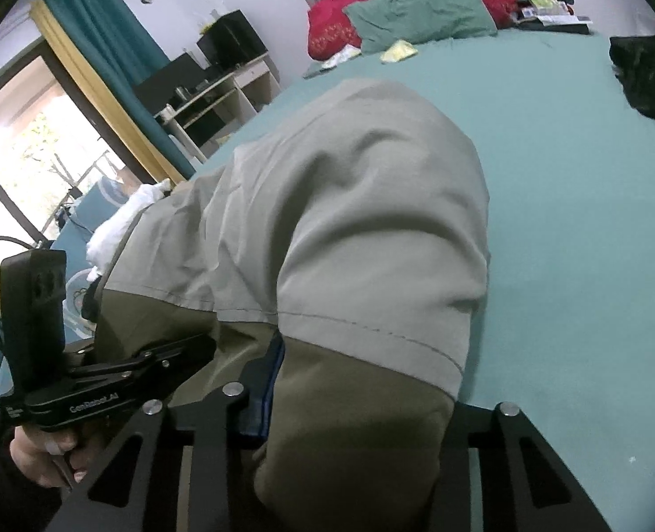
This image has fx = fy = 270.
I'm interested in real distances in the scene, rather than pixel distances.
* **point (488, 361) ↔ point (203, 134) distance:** 201 cm
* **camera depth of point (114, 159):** 210 cm
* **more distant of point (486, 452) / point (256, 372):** Point (256, 372)
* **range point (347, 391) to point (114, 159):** 328 cm
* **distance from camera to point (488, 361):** 13 cm
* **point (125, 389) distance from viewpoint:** 11 cm
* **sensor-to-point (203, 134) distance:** 161 cm
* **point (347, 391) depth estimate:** 7 cm
